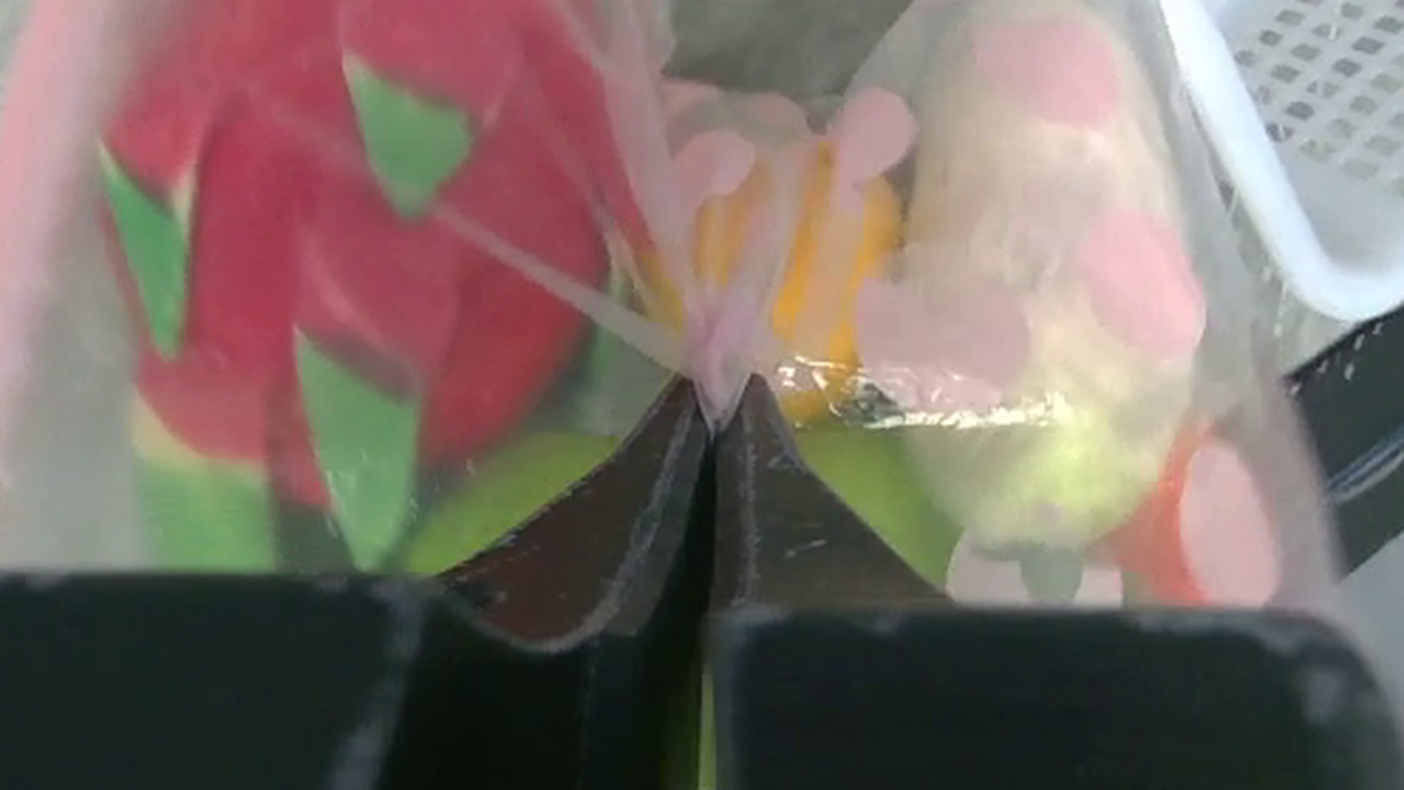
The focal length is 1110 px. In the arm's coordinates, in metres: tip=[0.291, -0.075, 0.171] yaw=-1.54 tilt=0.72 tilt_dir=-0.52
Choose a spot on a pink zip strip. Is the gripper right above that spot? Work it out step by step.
Pink zip strip: pixel (66, 114)
Going straight down, the gripper lands at: (533, 206)
Offset right in the image ≈ -0.094 m
Offset up in the image ≈ 0.022 m
Image right, in the arm's axes = (cos(yaw), sin(yaw)) = (cos(-1.54), sin(-1.54)) = (0.031, -1.000)
Image up, in the arm's axes = (-sin(yaw), cos(yaw)) = (1.000, 0.031)
Move = offset right * image right + offset up * image up = -0.094 * (0.031, -1.000) + 0.022 * (1.000, 0.031) = (0.019, 0.095) m
Goal = tip + move = (0.291, -0.075) + (0.019, 0.095) = (0.310, 0.020) m
Length of the move = sqrt(0.019^2 + 0.095^2) = 0.097 m
Lined up (within 0.02 m)? 0.097 >= 0.02, so no
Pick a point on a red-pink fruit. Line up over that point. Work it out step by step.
Red-pink fruit: pixel (406, 142)
Going straight down, the gripper lands at: (533, 206)
Offset right in the image ≈ -0.026 m
Offset up in the image ≈ 0.016 m
Image right, in the arm's axes = (cos(yaw), sin(yaw)) = (cos(-1.54), sin(-1.54)) = (0.031, -1.000)
Image up, in the arm's axes = (-sin(yaw), cos(yaw)) = (1.000, 0.031)
Move = offset right * image right + offset up * image up = -0.026 * (0.031, -1.000) + 0.016 * (1.000, 0.031) = (0.015, 0.026) m
Goal = tip + move = (0.291, -0.075) + (0.015, 0.026) = (0.306, -0.049) m
Length of the move = sqrt(0.015^2 + 0.026^2) = 0.030 m
Already lined up (within 0.02 m)? 0.030 >= 0.02, so no
